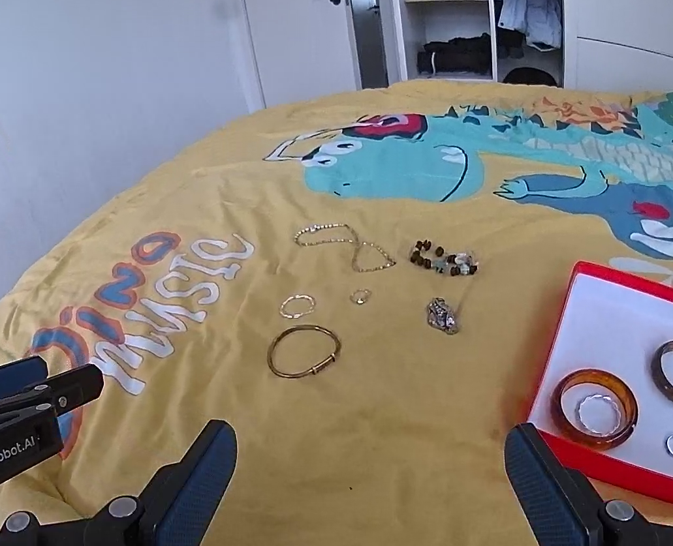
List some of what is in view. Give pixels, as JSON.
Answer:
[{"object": "thin wire ring", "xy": [298, 306]}, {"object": "amber bangle", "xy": [597, 411]}, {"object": "gold bangle", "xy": [305, 351]}, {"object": "red box", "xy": [548, 367]}, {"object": "beaded bracelet", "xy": [444, 259]}, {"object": "chain necklace", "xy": [355, 242]}]

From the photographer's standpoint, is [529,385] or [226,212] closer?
[529,385]

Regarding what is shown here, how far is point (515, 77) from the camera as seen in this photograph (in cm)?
160.0

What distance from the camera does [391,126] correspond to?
87.7 centimetres

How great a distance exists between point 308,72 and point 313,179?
1.658 metres

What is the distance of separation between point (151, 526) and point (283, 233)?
0.502m

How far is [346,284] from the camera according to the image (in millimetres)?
447

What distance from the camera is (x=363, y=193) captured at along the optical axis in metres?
0.613

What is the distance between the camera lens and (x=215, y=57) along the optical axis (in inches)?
83.43

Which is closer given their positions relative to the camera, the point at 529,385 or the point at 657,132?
the point at 529,385

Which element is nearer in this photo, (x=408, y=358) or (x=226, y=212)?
(x=408, y=358)

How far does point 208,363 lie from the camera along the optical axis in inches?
14.85

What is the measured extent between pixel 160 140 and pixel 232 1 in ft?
3.476

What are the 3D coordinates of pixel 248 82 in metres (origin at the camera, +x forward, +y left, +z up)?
(2.379, 0.586, 1.248)

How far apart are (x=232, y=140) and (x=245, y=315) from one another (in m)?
0.783

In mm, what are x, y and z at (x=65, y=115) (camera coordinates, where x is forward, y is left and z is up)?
(1328, 1149, 695)

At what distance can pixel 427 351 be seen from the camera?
1.138ft

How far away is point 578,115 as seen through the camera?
2.751ft
